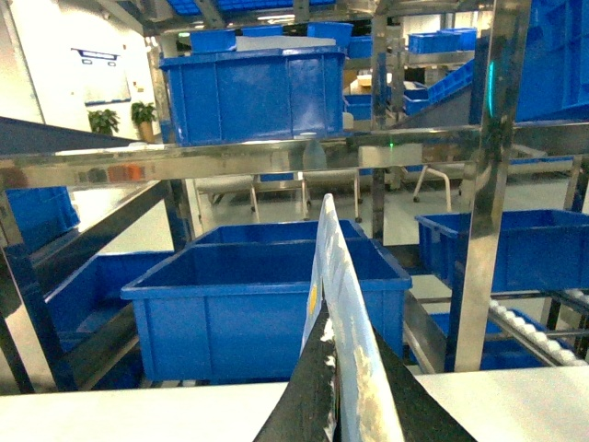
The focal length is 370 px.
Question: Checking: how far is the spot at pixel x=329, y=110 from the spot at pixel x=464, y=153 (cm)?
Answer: 34.0 cm

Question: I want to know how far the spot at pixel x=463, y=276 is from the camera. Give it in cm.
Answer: 49.0 cm

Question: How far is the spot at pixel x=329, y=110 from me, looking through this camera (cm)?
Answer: 70.5 cm

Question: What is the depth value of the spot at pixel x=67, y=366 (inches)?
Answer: 23.4 in

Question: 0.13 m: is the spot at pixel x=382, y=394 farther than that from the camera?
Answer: no

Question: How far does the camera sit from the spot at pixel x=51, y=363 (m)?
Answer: 0.561 m

